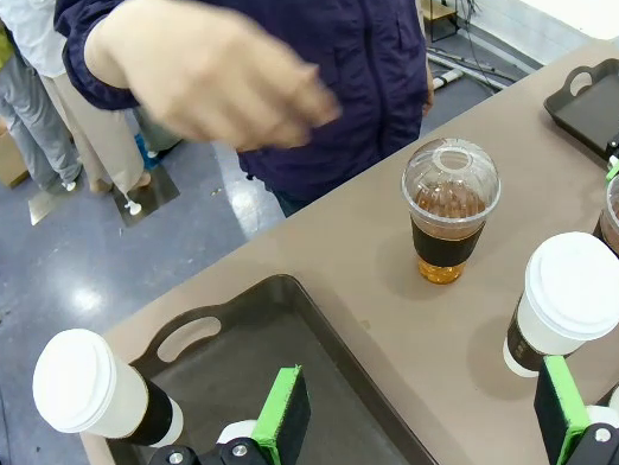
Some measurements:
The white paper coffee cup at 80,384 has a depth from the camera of 11.5 inches.
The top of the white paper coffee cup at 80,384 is 6.6 inches above the table.
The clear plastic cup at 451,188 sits 14.5 inches from the camera.
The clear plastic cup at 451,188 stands 6.9 inches high.
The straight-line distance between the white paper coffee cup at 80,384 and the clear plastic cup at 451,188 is 14.1 inches.
